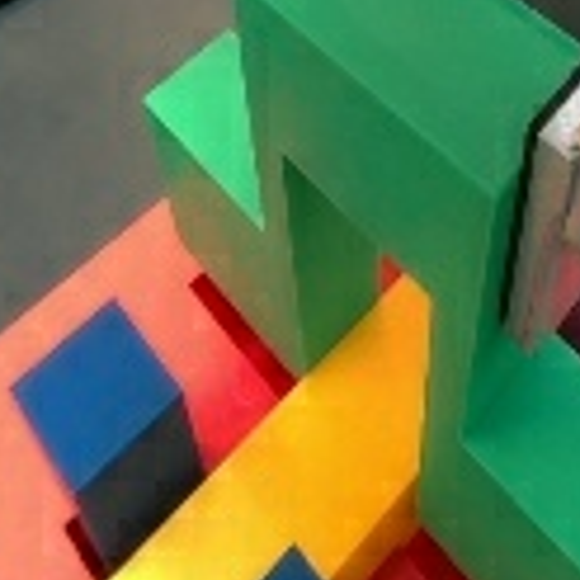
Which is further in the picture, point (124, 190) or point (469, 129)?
point (124, 190)

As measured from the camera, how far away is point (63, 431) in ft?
0.569

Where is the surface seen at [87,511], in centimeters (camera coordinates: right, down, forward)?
(-4.6, 3.8, 17.2)

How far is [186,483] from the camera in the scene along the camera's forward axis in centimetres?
19.6

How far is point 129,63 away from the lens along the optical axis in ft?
1.349

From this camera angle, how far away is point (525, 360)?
158 millimetres

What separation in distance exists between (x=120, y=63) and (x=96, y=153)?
0.053 metres

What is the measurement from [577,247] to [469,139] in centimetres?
2.1

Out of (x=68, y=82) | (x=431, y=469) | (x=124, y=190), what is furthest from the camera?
(x=68, y=82)

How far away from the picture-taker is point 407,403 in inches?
7.83

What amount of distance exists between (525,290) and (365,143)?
34 millimetres

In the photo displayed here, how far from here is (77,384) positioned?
0.179 meters

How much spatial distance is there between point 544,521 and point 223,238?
0.348 ft

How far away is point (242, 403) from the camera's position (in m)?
0.236

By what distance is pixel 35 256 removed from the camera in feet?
1.145

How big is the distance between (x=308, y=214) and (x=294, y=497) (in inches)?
2.19

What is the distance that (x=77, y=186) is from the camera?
14.52 inches

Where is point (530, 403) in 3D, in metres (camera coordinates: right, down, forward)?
(0.052, 0.018, 0.154)

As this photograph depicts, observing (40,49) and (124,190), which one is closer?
(124,190)

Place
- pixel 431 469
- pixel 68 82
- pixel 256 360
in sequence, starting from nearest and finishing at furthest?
pixel 431 469
pixel 256 360
pixel 68 82

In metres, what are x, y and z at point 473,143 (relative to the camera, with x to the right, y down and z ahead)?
(0.029, -0.017, 0.113)

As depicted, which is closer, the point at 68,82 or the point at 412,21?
the point at 412,21
